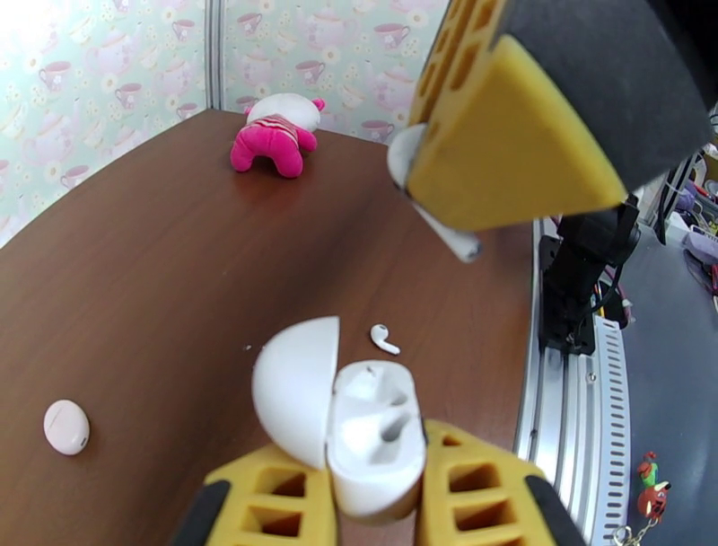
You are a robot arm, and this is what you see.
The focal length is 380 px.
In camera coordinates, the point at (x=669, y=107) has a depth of 1.8 in.
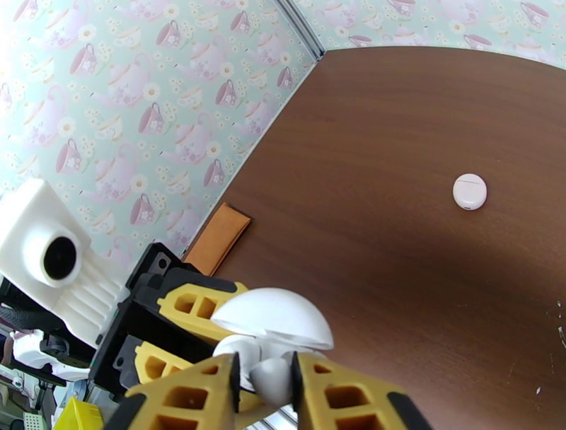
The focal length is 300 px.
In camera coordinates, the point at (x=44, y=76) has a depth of 14.6 in.
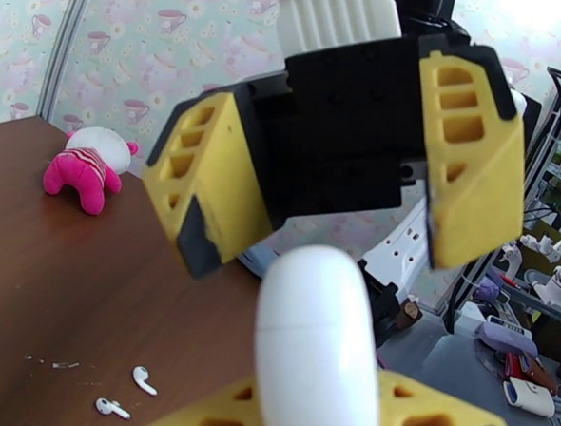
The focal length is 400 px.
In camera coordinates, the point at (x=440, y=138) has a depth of 3.4 in.
